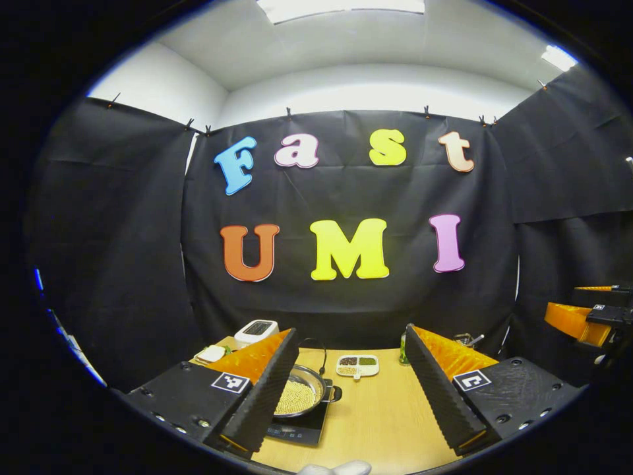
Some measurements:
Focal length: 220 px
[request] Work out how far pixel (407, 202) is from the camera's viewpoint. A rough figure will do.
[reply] About 85 cm.
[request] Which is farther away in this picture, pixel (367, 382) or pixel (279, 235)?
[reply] Pixel (279, 235).
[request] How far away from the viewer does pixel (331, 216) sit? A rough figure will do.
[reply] About 90 cm.
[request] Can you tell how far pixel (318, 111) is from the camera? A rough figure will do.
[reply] About 100 cm.
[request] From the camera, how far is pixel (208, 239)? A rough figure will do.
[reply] About 98 cm.
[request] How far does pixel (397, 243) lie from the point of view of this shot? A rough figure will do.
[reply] About 84 cm.
